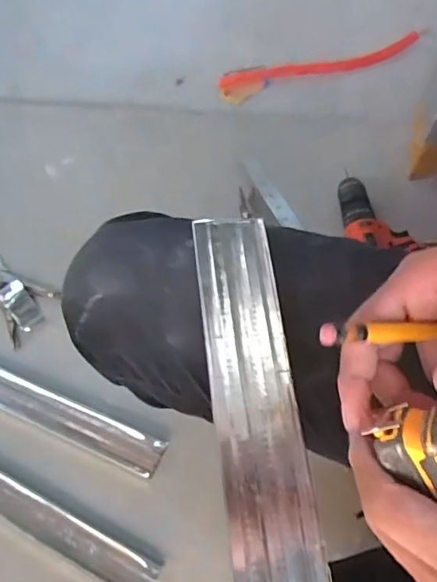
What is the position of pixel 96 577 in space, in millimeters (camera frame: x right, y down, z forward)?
(-137, 322, 605)

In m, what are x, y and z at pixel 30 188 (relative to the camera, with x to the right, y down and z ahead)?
(-0.299, -0.163, 0.834)

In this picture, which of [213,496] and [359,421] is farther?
[213,496]

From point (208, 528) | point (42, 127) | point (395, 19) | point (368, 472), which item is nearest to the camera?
point (368, 472)

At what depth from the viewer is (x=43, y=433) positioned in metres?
0.664

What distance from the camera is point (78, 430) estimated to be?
2.185 feet

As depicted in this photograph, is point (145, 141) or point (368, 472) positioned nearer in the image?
point (368, 472)

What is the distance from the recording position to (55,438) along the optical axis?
0.661m

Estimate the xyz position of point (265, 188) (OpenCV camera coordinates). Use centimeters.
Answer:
(7.3, -16.2, 83.8)

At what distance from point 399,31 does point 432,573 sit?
4.869 ft

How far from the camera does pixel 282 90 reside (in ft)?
3.152

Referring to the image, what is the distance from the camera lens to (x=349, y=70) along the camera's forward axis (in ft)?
3.245

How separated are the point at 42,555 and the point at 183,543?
16.3 cm

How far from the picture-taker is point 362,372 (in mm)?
267

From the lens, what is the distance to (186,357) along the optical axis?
1.197 ft

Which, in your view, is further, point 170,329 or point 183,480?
point 183,480

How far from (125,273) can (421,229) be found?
0.611 meters

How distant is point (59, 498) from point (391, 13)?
1.364 metres

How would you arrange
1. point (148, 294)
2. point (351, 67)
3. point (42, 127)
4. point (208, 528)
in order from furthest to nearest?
point (351, 67)
point (42, 127)
point (208, 528)
point (148, 294)

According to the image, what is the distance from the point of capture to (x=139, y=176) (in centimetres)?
86.2

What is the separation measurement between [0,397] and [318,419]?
1.564 ft

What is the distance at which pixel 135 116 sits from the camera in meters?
0.878

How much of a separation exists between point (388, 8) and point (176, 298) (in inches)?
51.76
